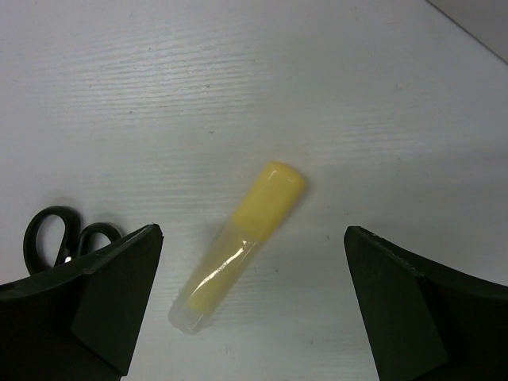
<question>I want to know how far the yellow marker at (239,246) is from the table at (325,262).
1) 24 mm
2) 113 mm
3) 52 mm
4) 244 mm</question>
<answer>3) 52 mm</answer>
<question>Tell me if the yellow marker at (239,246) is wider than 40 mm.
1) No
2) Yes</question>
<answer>1) No</answer>
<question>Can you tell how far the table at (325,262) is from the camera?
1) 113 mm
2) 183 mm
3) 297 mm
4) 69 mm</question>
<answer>2) 183 mm</answer>
